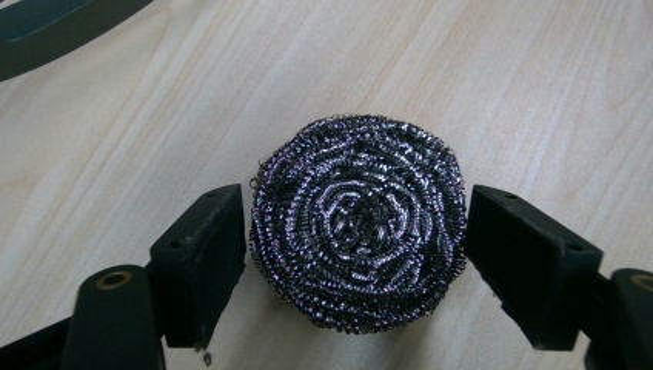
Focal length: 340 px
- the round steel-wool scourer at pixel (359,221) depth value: 3 inches
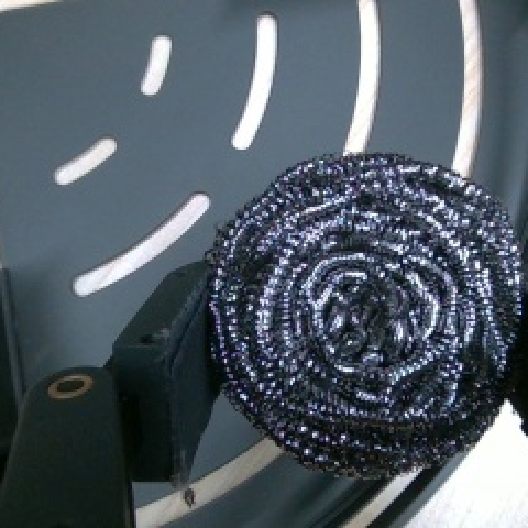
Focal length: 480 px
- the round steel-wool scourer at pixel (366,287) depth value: 3 inches
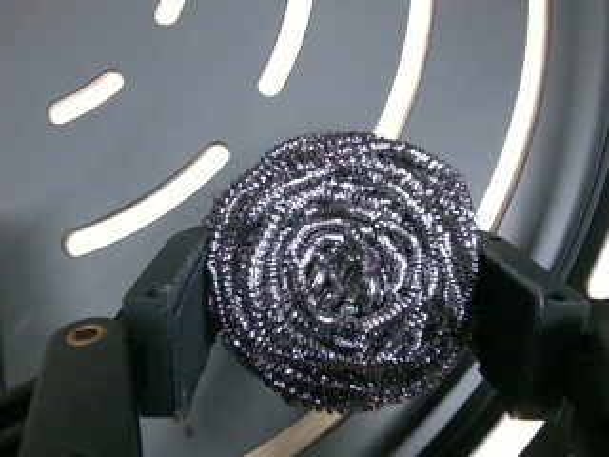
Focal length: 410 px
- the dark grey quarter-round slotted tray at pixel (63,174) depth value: 5 inches
